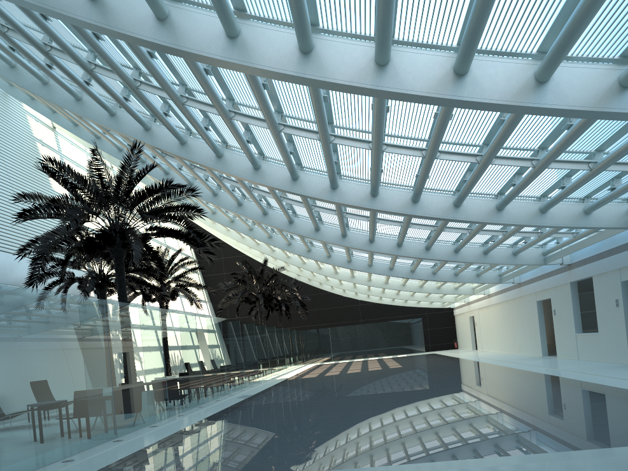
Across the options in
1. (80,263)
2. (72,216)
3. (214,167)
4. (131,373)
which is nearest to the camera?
(131,373)

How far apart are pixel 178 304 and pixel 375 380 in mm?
20566

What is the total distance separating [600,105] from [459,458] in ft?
14.6

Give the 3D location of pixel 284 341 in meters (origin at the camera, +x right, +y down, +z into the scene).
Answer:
(-1.76, 6.32, 32.85)

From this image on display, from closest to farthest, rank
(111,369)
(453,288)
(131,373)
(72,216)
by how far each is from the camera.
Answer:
(111,369) < (131,373) < (72,216) < (453,288)

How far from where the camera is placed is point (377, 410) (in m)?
10.7

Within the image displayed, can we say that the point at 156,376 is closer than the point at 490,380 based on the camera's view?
Yes

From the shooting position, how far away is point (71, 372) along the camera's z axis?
889cm

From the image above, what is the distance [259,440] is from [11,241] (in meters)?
15.6

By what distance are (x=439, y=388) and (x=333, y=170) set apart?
6126 millimetres

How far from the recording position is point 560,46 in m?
6.29

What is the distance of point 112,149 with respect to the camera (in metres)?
20.7

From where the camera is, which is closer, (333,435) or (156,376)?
(333,435)

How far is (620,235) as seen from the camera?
15.0 metres

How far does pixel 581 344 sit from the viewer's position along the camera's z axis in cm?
1788

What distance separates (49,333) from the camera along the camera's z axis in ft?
27.9

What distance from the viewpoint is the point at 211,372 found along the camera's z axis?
16766mm

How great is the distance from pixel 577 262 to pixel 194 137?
40.8 ft

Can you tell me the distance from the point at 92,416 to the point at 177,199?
257 inches

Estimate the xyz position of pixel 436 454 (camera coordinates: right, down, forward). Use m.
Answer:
(1.43, 2.53, 6.12)

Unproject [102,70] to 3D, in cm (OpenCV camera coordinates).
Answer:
(-401, -306, 1123)

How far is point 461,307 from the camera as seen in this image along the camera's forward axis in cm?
3909

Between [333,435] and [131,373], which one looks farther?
[131,373]
